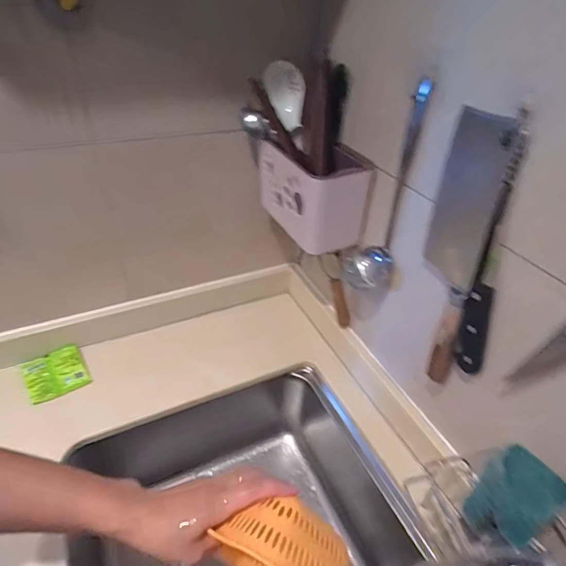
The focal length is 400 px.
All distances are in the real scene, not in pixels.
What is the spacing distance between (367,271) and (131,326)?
1.475ft

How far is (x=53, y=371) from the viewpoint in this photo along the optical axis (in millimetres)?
667

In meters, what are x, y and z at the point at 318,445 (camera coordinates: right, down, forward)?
(0.069, 0.311, 0.771)

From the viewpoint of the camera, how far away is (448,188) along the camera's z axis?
1.450ft

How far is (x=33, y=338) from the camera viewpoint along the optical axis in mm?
682

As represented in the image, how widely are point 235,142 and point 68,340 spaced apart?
1.484 feet

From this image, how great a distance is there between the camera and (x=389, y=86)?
567 mm

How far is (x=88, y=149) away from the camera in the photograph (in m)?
0.577

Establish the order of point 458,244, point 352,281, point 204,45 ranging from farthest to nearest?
1. point 204,45
2. point 352,281
3. point 458,244

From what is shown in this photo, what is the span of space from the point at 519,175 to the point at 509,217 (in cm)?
4.0

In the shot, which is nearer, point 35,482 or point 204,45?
point 35,482

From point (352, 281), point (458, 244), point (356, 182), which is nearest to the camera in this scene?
point (458, 244)

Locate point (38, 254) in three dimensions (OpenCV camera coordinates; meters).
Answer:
(-0.441, -0.051, 0.725)

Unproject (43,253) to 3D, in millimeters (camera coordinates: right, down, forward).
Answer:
(-432, -53, 726)

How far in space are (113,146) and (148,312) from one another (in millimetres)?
299

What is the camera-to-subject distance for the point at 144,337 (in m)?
0.761

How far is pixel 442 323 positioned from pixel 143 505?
359 mm

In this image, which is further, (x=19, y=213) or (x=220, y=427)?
(x=220, y=427)

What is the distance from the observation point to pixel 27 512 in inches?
12.86

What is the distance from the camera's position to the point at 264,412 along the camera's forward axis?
830mm

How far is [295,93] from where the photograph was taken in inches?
24.22

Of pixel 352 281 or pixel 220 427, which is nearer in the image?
pixel 352 281

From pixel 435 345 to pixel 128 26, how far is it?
56.8cm
